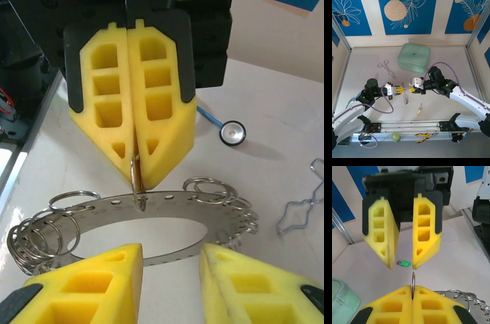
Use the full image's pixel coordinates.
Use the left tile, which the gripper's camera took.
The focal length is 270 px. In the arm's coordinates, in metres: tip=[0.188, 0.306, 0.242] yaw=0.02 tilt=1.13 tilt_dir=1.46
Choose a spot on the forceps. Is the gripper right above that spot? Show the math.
Forceps: pixel (314, 199)
Spot straight below the gripper: (111, 321)
Error right in the image ≈ 0.310 m
Error up in the image ≈ 0.185 m
Image right, in the arm's axes = (cos(yaw), sin(yaw)) = (cos(0.02), sin(0.02)) = (1.000, 0.020)
Image up, in the arm's axes = (-sin(yaw), cos(yaw)) = (-0.020, 1.000)
Move = error right × image right + error up × image up = 0.310 × (1.000, 0.020) + 0.185 × (-0.020, 1.000) = (0.306, 0.191) m
Goal = tip + move = (0.188, 0.306) + (0.306, 0.191) = (0.494, 0.497) m
Distance to move = √(0.306² + 0.191²) = 0.361 m
Lined up (within 0.02 m)? 0.361 ≥ 0.02, so no
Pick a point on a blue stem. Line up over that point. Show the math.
Blue stem: pixel (209, 117)
Spot straight below the gripper: (111, 321)
Error right in the image ≈ 0.134 m
Error up in the image ≈ 0.326 m
Image right, in the arm's axes = (cos(yaw), sin(yaw)) = (cos(0.02), sin(0.02)) = (1.000, 0.020)
Image up, in the arm's axes = (-sin(yaw), cos(yaw)) = (-0.020, 1.000)
Move = error right × image right + error up × image up = 0.134 × (1.000, 0.020) + 0.326 × (-0.020, 1.000) = (0.127, 0.329) m
Goal = tip + move = (0.188, 0.306) + (0.127, 0.329) = (0.315, 0.635) m
Distance to move = √(0.127² + 0.329²) = 0.353 m
Lined up already (within 0.02 m)? 0.353 ≥ 0.02, so no
